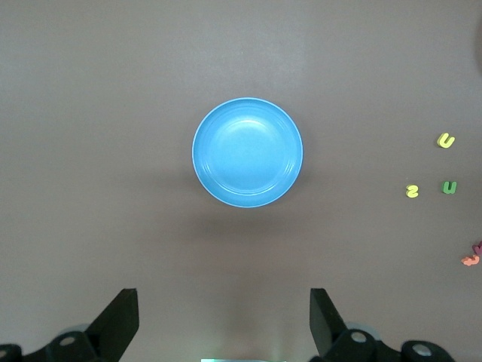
How much further along its pointing direction must the tool tip go to reach the level of the blue plate @ (246, 145)?
0.379 m
Before grasping the blue plate @ (246, 145), what lateral and vertical alignment move is needed?
right 0.016 m / up 0.101 m
